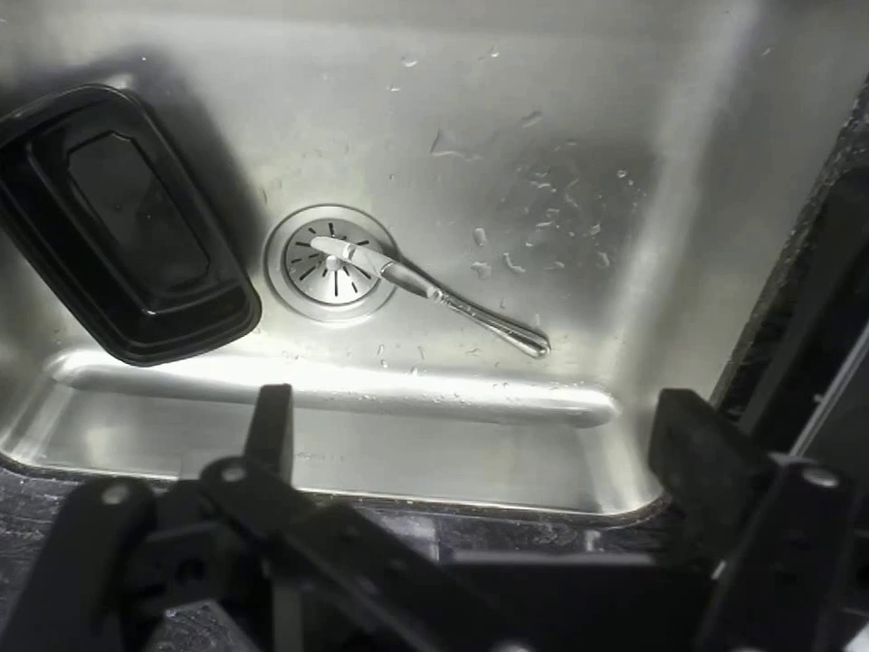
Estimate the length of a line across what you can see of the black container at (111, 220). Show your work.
Physical span ≈ 22.0 cm
Edge pixels: (32, 102), (197, 354)
Span in the image = √((197 - 32)² + (354 - 102)²) = 301 px
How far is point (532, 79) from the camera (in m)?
0.454
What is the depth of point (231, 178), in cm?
52.3
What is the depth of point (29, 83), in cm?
47.8
